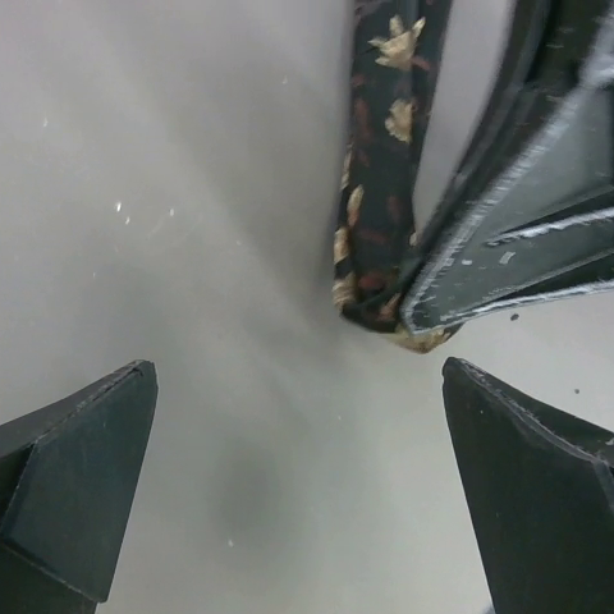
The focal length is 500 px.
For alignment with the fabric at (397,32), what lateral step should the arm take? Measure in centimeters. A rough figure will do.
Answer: Something like 5 centimeters right.
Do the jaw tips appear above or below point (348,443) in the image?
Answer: In the image, the jaw tips are above point (348,443).
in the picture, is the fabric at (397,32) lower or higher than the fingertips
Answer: The fabric at (397,32) is higher in the picture.
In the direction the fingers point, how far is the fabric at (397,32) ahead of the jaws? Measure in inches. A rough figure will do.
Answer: Roughly 7 inches ahead of the tips.
